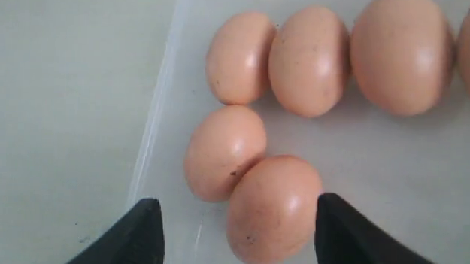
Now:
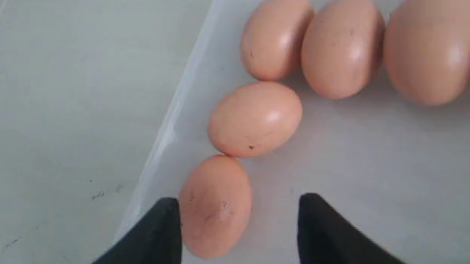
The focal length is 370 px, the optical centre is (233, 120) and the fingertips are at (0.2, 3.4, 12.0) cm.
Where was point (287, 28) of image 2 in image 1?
[250, 50]
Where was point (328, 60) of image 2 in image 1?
[295, 80]
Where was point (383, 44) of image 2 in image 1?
[350, 56]
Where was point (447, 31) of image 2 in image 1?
[413, 37]
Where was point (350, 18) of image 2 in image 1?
[310, 33]
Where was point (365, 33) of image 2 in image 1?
[330, 47]
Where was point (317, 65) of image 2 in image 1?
[286, 85]
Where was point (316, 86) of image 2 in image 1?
[289, 106]
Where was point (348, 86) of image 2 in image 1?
[321, 103]
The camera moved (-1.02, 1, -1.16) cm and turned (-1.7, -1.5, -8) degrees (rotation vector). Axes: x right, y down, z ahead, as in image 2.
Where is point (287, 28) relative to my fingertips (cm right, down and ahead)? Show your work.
Match in image 1: (250, 50)
Lens distortion: small
Without the rotation = (250, 50) rotated by (1.7, 1.5, 8) degrees = (270, 42)
Parallax in x = 270 − 287 = -17 px
Pixels from centre = 270 − 233 = 37 px
Depth = (focal length × move right − pixels from centre × move ahead) / parallax = (370 × (-1.02) − 37 × (-1.16)) / (-17) = (-377.4 − (-42.92)) / (-17) = -334.48 / (-17) = 19.7 cm
Right of the camera = (x − centre x) × depth / focal length = (287 − 233) × 19.7 / 370 = 2.9 cm
Down from the camera = (y − centre y) × depth / focal length = (28 − 120) × 19.7 / 370 = -4.9 cm
Offset = (right, down, depth) − fingertips = (2.9, -4.9, 19.7) − (0.2, 3.4, 12.0) = (2.7, -8.3, 7.7) cm
Between the fingers? no
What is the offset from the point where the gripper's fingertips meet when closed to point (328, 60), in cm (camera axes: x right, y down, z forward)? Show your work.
Match in image 1: (295, 80)
Lens distortion: small
Without the rotation = (295, 80) rotated by (1.7, 1.5, 8) degrees = (311, 78)
Parallax in y = 78 − 60 = 18 px
Pixels from centre = 78 − 120 = -42 px
Depth = (focal length × move down − pixels from centre × move ahead) / parallax = (370 × 1 − (-42) × (-1.16)) / 18 = (370 − 48.72) / 18 = 321.28 / 18 = 17.8 cm
Right of the camera = (x − centre x) × depth / focal length = (328 − 233) × 17.8 / 370 = 4.6 cm
Down from the camera = (y − centre y) × depth / focal length = (60 − 120) × 17.8 / 370 = -2.9 cm
Offset = (right, down, depth) − fingertips = (4.6, -2.9, 17.8) − (0.2, 3.4, 12.0) = (4.4, -6.3, 5.8) cm
Between the fingers? no
